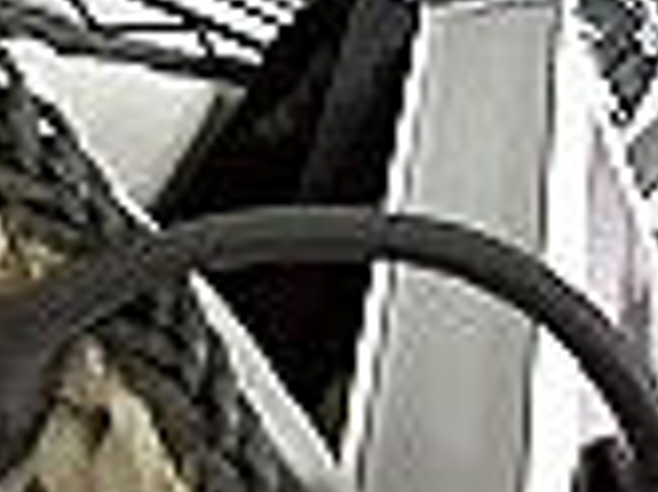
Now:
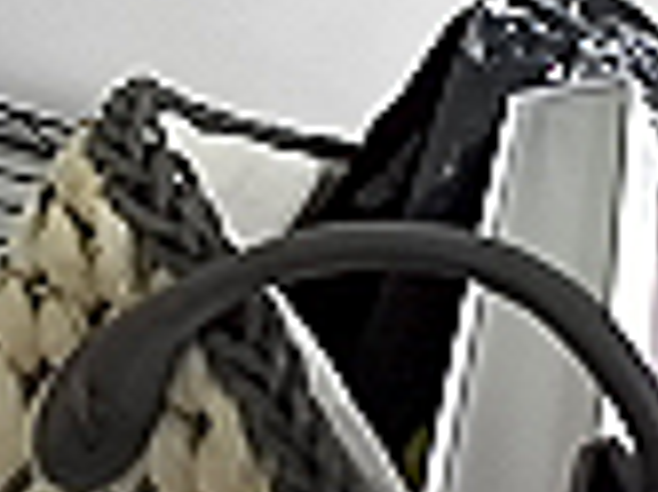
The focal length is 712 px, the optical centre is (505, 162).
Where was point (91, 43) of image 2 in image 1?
out of view
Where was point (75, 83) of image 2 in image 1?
out of view
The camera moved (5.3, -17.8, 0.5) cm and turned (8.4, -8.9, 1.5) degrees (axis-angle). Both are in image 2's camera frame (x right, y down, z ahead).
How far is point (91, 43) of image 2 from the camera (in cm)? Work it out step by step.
Same point in image 1: out of view, so can't triangulate
Depth by eye ≈ 52.7 cm
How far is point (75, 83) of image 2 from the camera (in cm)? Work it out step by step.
Same point in image 1: out of view, so can't triangulate
Depth by eye ≈ 53.7 cm
